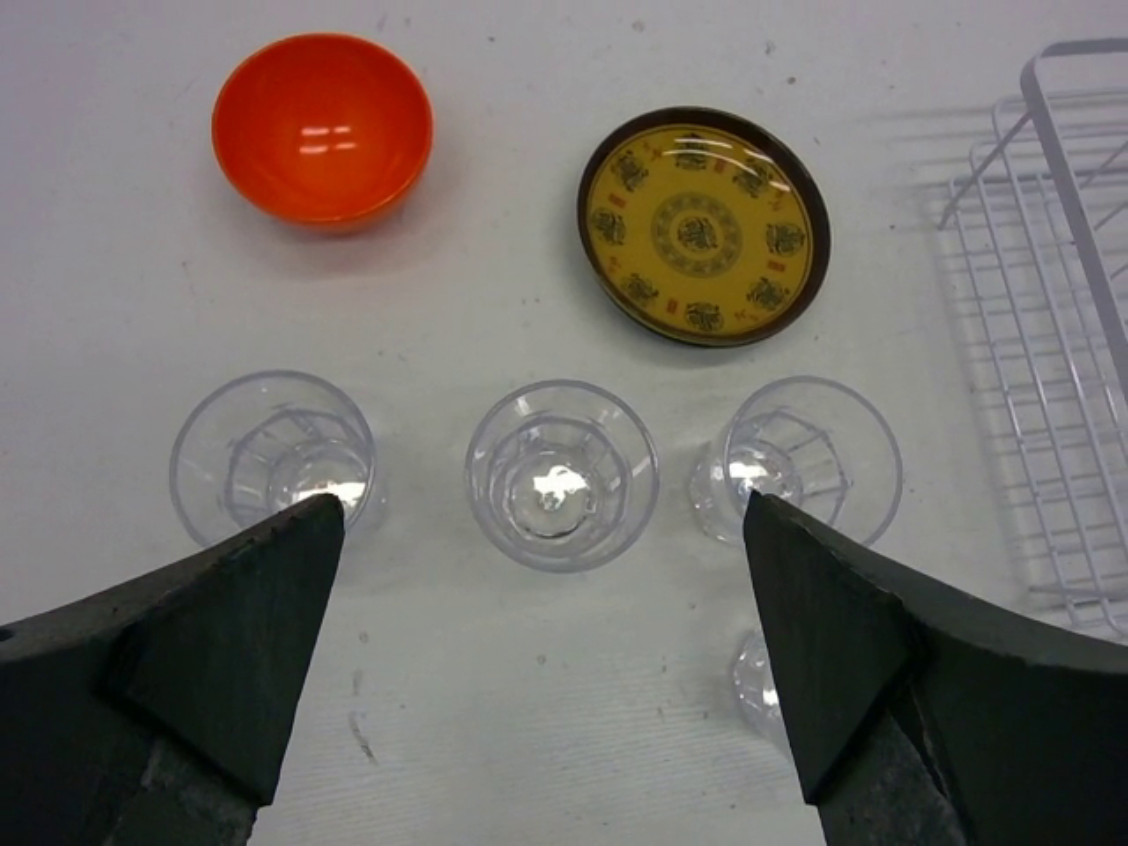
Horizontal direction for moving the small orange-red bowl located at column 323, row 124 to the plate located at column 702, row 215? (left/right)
Right.
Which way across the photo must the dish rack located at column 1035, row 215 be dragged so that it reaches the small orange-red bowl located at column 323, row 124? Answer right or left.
Left.
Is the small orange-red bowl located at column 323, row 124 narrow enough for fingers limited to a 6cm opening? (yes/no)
No.
